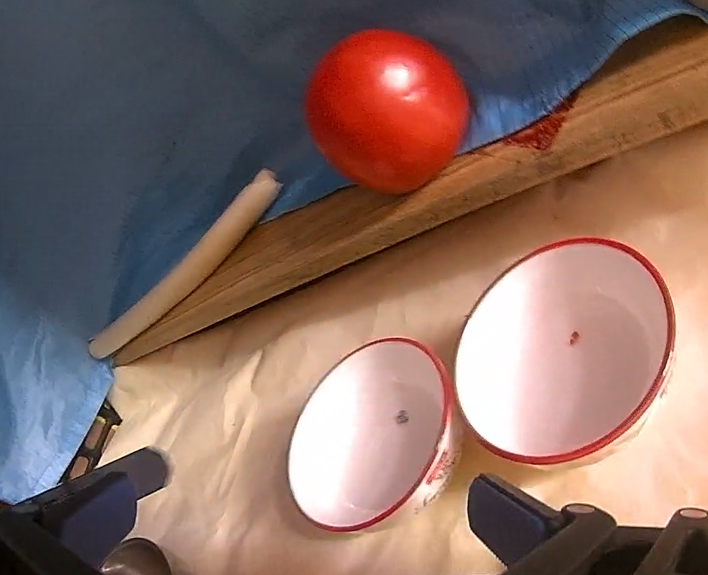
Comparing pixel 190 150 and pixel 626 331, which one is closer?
pixel 626 331

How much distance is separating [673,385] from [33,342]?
452mm

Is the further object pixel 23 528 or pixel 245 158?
pixel 245 158

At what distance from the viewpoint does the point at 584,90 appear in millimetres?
182

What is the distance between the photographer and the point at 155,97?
28.6 cm

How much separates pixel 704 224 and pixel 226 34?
238mm

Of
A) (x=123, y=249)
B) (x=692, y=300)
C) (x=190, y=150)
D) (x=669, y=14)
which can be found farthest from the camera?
(x=123, y=249)

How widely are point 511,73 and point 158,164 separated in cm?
22.9

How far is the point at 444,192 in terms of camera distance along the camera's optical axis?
0.21m

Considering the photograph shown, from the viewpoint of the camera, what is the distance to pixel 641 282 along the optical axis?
0.16m

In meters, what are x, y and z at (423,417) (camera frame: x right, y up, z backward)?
(0.033, -0.059, -0.234)

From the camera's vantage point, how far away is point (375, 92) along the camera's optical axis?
194 millimetres

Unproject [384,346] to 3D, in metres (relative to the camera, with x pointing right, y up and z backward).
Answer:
(0.014, -0.026, -0.235)

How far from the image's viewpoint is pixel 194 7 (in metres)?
0.22

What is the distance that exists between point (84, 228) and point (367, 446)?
0.27 meters

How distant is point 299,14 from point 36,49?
0.579ft

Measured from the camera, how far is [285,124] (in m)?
0.29

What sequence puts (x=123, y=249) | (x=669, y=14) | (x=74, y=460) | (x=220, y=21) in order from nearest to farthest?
(x=669, y=14), (x=220, y=21), (x=123, y=249), (x=74, y=460)

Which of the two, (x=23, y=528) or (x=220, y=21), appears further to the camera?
(x=220, y=21)

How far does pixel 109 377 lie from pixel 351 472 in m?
0.29

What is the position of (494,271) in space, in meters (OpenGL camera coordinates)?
(0.069, 0.009, -0.251)

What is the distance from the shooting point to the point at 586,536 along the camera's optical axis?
0.08 meters

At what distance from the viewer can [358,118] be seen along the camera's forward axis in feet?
0.66
